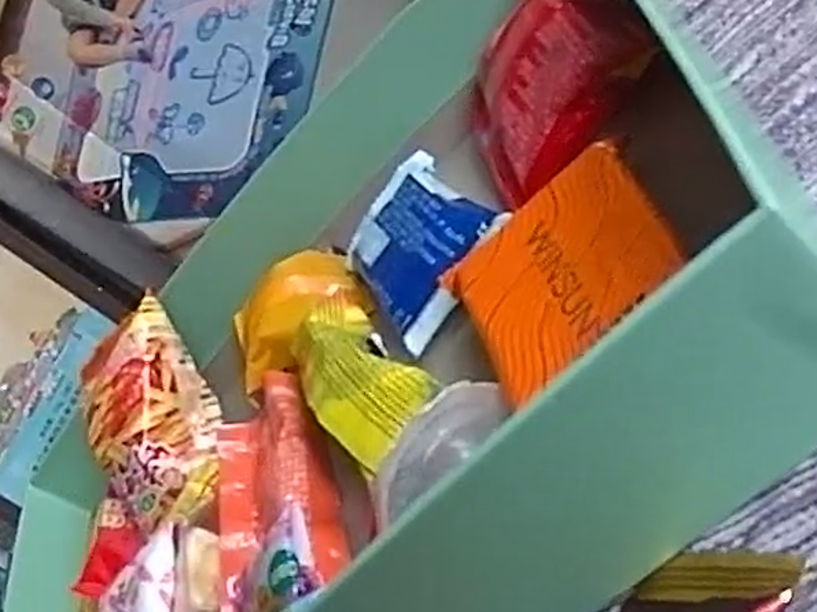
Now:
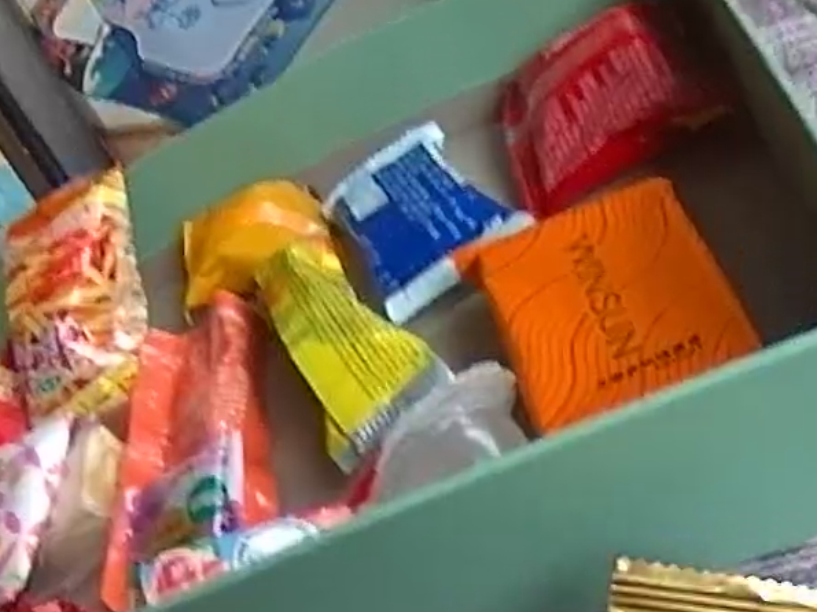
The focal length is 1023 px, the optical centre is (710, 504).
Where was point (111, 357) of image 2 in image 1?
[193, 461]
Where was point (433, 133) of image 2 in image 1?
[421, 160]
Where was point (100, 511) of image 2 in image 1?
[209, 605]
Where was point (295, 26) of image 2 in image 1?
[295, 96]
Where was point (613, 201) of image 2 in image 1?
[562, 178]
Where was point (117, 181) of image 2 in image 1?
[151, 304]
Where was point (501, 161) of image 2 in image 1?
[484, 166]
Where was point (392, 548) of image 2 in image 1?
[386, 587]
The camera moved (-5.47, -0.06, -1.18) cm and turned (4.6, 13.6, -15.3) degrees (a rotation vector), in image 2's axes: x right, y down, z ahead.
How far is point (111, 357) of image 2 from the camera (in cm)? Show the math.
Match in image 1: (193, 461)
Lens distortion: too large to triangulate
Estimated depth ≈ 31.0 cm
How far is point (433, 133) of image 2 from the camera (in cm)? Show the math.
Match in image 1: (421, 160)
Lens distortion: too large to triangulate
Estimated depth ≈ 35.6 cm
